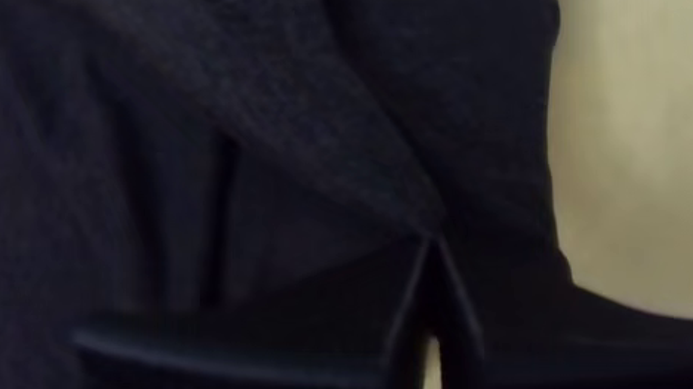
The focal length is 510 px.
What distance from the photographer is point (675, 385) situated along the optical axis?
0.123ft

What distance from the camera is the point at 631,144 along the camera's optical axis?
0.181 m

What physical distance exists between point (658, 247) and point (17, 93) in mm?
303

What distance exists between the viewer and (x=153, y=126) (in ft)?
0.686

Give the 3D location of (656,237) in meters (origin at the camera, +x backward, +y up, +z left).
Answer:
(-0.174, -0.021, -0.120)

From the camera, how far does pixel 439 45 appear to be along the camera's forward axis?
19.2cm

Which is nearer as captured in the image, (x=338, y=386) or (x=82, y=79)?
(x=338, y=386)

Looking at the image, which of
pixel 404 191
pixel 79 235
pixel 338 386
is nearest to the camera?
pixel 338 386

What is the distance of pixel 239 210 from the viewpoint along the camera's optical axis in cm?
19.7

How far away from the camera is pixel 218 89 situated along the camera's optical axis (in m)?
0.196

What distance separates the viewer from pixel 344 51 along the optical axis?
0.651ft

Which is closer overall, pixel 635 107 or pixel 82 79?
pixel 635 107

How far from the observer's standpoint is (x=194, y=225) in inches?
7.80

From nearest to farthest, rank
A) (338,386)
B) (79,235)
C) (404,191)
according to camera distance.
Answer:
(338,386)
(404,191)
(79,235)

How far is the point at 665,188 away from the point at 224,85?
0.182 m

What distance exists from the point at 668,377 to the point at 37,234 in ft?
0.790

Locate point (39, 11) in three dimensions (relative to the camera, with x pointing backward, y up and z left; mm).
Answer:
(-226, 88, 171)

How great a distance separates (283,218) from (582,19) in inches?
5.86

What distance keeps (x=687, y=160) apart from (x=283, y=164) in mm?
165

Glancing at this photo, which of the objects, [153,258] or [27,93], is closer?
[153,258]

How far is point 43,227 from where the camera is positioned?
0.206 meters

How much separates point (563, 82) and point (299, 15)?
111 mm

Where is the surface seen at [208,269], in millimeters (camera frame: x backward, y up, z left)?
(-192, -30, 54)
